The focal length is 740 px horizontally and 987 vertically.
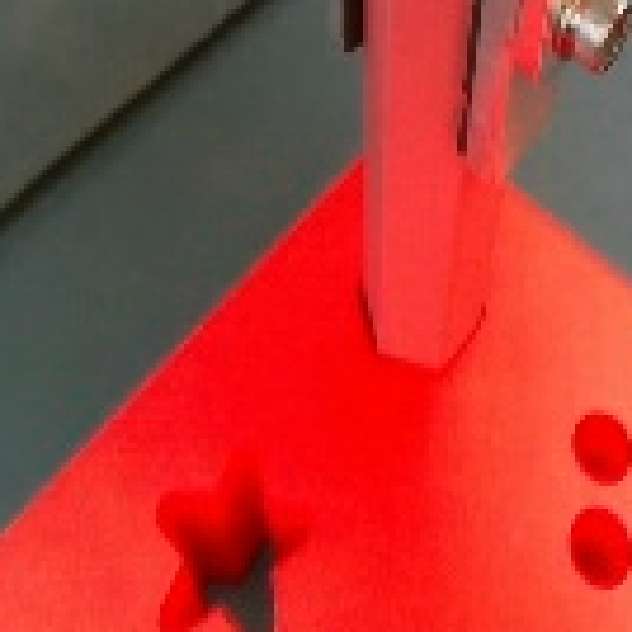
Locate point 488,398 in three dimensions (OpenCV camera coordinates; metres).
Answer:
(0.045, 0.016, 0.191)

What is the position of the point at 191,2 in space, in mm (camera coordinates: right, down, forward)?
(-53, -101, 315)

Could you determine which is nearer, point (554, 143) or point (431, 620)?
point (431, 620)

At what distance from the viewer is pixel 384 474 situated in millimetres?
185

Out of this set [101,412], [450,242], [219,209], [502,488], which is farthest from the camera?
[219,209]

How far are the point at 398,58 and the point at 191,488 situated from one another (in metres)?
0.098

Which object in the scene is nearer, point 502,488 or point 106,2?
point 502,488

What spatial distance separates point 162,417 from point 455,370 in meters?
0.076

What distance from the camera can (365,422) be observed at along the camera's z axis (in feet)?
0.627

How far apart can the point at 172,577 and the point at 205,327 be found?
51 mm

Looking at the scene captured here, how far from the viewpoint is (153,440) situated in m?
0.194

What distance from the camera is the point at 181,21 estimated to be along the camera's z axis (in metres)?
0.313

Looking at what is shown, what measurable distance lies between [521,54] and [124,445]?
12.7 cm

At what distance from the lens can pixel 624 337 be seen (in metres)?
0.196

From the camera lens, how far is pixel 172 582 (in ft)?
0.584

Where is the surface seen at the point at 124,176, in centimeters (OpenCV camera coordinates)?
(-7.5, -4.2, 29.9)

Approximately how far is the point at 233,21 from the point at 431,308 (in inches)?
7.89

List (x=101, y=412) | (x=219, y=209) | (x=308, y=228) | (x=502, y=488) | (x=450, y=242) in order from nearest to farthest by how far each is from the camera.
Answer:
(x=450, y=242) < (x=502, y=488) < (x=308, y=228) < (x=101, y=412) < (x=219, y=209)

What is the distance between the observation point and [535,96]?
123 millimetres

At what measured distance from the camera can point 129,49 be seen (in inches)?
11.96

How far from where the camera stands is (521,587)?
0.171 meters

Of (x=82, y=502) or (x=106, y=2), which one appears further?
(x=106, y=2)

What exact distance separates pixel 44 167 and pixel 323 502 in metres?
0.170
